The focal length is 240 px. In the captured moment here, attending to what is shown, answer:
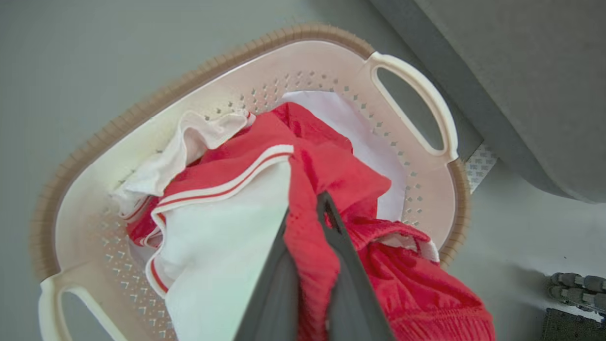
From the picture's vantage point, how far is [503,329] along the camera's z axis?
36.9 centimetres

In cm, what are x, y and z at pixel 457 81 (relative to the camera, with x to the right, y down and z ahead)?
(20.3, -11.8, 31.2)

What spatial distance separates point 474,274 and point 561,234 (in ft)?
0.689

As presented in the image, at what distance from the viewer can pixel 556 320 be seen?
0.361 meters

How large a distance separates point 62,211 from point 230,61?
171mm

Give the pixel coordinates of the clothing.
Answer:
(336, 164)

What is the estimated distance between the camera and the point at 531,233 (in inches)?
15.94

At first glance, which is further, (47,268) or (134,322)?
(134,322)

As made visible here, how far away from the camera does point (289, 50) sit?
227 millimetres

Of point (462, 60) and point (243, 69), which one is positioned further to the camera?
point (462, 60)

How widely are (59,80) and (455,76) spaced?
528 mm

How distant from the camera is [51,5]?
328mm

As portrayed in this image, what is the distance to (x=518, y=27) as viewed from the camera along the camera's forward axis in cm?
21.7

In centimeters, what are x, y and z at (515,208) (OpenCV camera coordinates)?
(38.0, 6.8, 40.8)

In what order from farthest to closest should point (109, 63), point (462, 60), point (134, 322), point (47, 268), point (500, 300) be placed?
point (500, 300) → point (109, 63) → point (462, 60) → point (134, 322) → point (47, 268)

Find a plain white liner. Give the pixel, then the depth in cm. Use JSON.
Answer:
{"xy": [365, 134], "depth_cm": 27.2}

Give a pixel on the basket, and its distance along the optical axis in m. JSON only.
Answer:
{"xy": [267, 85], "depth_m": 0.259}

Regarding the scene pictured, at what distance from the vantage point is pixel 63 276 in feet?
0.510

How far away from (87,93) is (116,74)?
1.80 inches

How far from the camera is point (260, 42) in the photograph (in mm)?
210
